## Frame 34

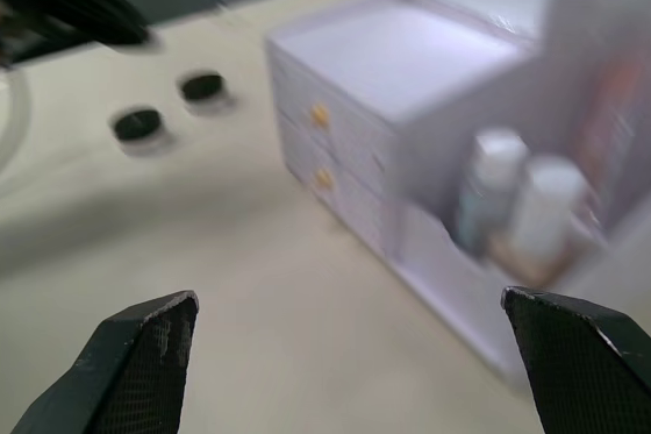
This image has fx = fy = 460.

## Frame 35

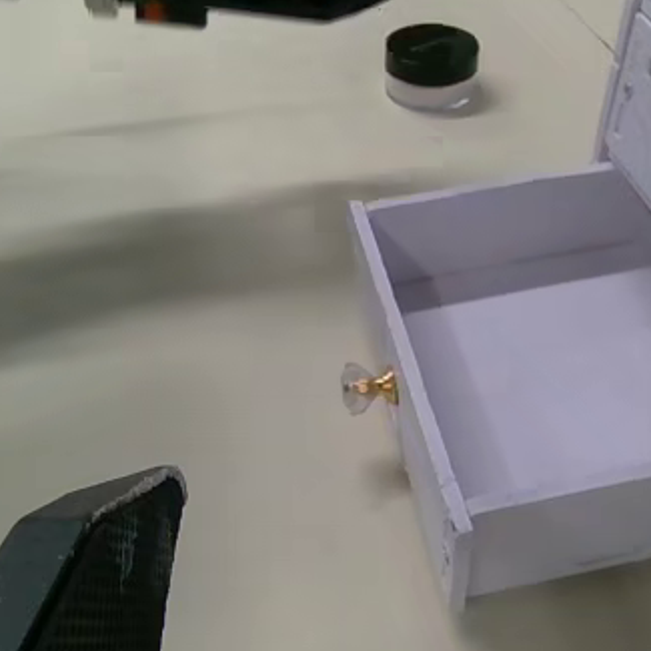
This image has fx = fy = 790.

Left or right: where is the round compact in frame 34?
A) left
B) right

A

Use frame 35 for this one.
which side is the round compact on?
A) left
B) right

B

